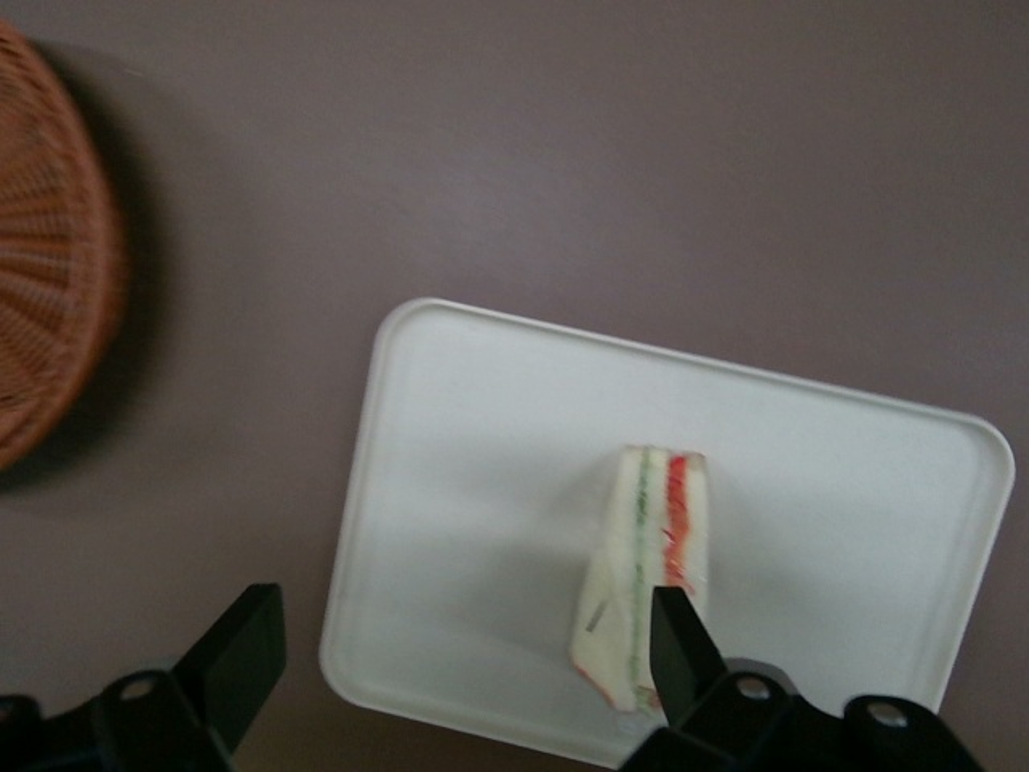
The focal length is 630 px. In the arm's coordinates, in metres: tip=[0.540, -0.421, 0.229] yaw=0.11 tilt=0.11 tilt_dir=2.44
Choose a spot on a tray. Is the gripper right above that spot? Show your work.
Tray: at (483, 467)
Going straight down, the gripper lands at: (525, 450)
Offset right in the picture ≈ -0.026 m
Offset up in the picture ≈ -0.011 m
Picture right, in the arm's axes = (cos(yaw), sin(yaw)) = (cos(0.11), sin(0.11)) = (0.994, 0.110)
Picture up, in the arm's axes = (-sin(yaw), cos(yaw)) = (-0.110, 0.994)
Move = offset right × picture right + offset up × picture up = -0.026 × (0.994, 0.110) + (-0.011) × (-0.110, 0.994) = (-0.025, -0.014) m
New position = tip + move = (0.540, -0.421) + (-0.025, -0.014) = (0.515, -0.435) m
Length of the move = √((-0.025)² + (-0.014)²) = 0.029 m
Lined up (within 0.02 m)? 0.029 ≥ 0.02, so no
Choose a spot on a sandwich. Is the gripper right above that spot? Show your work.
Sandwich: at (648, 571)
Going straight down, the gripper lands at: (525, 450)
Offset right in the picture ≈ 0.067 m
Offset up in the picture ≈ -0.055 m
Picture right, in the arm's axes = (cos(yaw), sin(yaw)) = (cos(0.11), sin(0.11)) = (0.994, 0.110)
Picture up, in the arm's axes = (-sin(yaw), cos(yaw)) = (-0.110, 0.994)
Move = offset right × picture right + offset up × picture up = 0.067 × (0.994, 0.110) + (-0.055) × (-0.110, 0.994) = (0.073, -0.047) m
New position = tip + move = (0.540, -0.421) + (0.073, -0.047) = (0.613, -0.468) m
Length of the move = √(0.073² + (-0.047)²) = 0.087 m
Lined up (within 0.02 m)? 0.087 ≥ 0.02, so no
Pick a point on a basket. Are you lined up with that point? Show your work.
Basket: at (49, 258)
Going straight down, the gripper lands at: (525, 450)
Offset right in the picture ≈ -0.287 m
Offset up in the picture ≈ 0.119 m
Picture right, in the arm's axes = (cos(yaw), sin(yaw)) = (cos(0.11), sin(0.11)) = (0.994, 0.110)
Picture up, in the arm's axes = (-sin(yaw), cos(yaw)) = (-0.110, 0.994)
Move = offset right × picture right + offset up × picture up = -0.287 × (0.994, 0.110) + 0.119 × (-0.110, 0.994) = (-0.298, 0.087) m
New position = tip + move = (0.540, -0.421) + (-0.298, 0.087) = (0.242, -0.334) m
Length of the move = √((-0.298)² + 0.087²) = 0.310 m
Lined up (within 0.02 m)? 0.310 ≥ 0.02, so no
